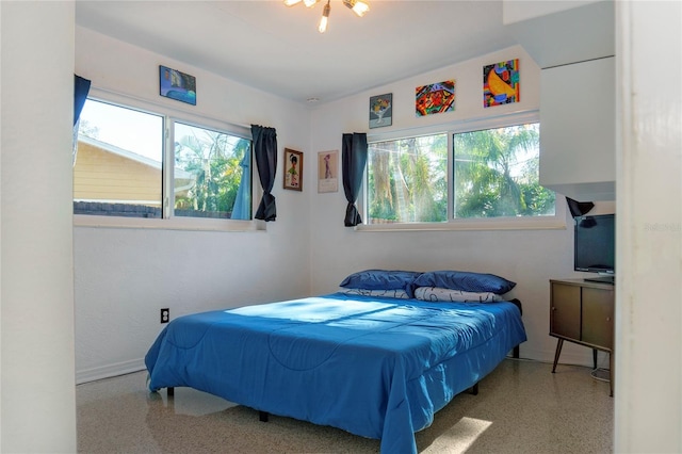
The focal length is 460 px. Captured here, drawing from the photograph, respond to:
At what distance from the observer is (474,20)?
133 inches

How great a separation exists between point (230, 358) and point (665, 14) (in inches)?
97.4

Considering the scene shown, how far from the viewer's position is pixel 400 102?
4641mm

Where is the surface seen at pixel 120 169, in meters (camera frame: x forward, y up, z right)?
(3.61, 0.44, -1.71)

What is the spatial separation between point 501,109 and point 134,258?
3.28 meters

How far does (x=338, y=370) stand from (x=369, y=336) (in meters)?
0.30

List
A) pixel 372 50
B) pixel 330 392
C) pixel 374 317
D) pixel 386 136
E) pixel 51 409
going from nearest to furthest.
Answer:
pixel 51 409 → pixel 330 392 → pixel 374 317 → pixel 372 50 → pixel 386 136

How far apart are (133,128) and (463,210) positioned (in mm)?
2965

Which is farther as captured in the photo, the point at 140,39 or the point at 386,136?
the point at 386,136

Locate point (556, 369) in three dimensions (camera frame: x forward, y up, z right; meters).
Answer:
(3.59, -1.10, 1.67)

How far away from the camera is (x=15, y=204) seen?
0.45 meters

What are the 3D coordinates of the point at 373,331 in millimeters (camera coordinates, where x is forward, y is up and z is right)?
(2510, -569, 176)

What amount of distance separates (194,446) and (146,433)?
0.33m

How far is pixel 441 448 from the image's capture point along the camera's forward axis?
2.23 meters

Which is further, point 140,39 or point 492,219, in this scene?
point 492,219

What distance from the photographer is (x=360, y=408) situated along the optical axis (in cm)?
206

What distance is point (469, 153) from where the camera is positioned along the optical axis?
4355 mm

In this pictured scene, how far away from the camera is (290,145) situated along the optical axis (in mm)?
5023

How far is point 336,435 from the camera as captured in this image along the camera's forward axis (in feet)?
7.78

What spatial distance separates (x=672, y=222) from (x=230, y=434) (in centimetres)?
240

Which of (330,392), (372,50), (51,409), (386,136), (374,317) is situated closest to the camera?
(51,409)

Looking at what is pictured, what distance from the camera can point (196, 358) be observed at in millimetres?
2688
